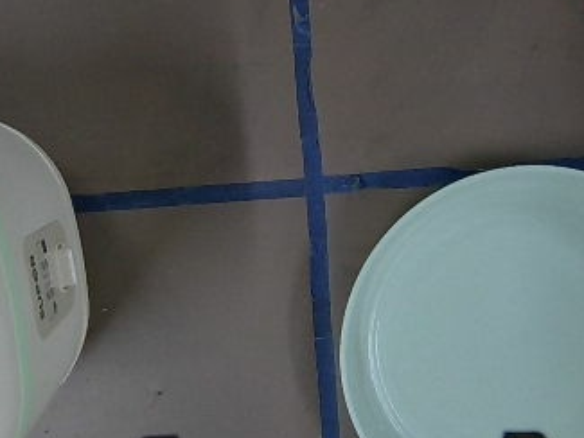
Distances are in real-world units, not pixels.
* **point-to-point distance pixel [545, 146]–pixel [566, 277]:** 7 cm
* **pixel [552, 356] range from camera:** 47 cm
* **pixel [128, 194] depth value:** 46 cm
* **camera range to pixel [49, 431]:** 48 cm
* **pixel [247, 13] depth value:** 44 cm
